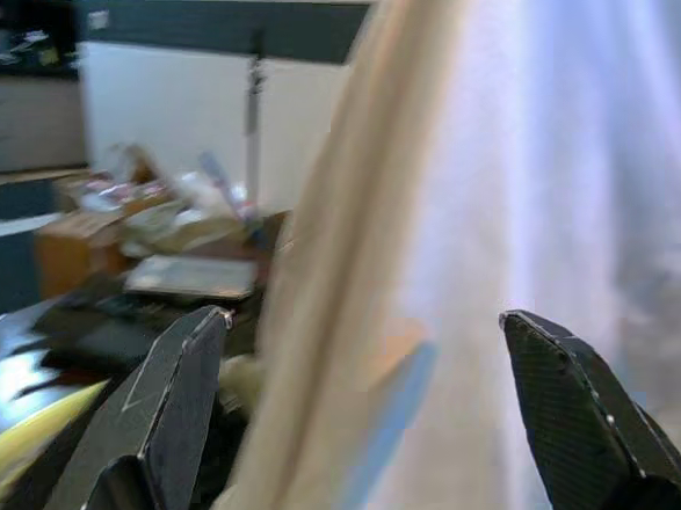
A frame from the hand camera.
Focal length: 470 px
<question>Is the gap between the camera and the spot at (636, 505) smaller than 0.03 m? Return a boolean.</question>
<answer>False</answer>
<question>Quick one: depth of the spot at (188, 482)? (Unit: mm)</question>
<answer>81 mm</answer>
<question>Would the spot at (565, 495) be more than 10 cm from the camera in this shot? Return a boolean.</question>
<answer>False</answer>
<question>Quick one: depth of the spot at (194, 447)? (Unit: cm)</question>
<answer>8.6 cm</answer>
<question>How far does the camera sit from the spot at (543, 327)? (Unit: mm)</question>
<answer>97 mm</answer>
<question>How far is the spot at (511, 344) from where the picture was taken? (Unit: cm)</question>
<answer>10.8 cm</answer>
